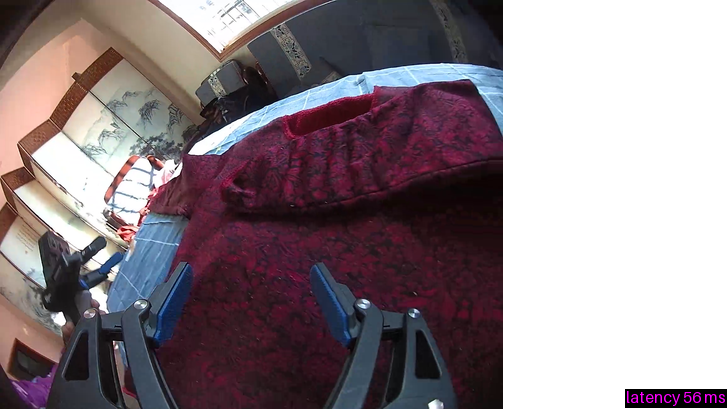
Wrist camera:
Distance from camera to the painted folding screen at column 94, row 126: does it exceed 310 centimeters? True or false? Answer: False
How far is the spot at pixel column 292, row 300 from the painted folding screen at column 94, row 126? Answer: 218.5 centimeters
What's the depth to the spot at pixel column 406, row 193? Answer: 12.8 centimeters
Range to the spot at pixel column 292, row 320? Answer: 15.4 centimeters
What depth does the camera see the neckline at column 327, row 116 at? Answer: 25.8 centimeters
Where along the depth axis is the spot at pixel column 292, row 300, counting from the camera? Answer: 16.5 centimeters
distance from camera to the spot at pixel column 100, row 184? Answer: 146.8 centimeters
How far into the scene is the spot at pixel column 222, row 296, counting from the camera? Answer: 21.0 centimeters
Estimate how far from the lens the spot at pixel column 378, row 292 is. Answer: 11.9 centimeters
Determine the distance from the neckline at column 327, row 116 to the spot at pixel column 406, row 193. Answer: 18.7 centimeters
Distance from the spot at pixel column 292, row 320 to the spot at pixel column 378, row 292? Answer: 7.9 centimeters
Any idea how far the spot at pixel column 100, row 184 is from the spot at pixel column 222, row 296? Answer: 195.1 centimeters
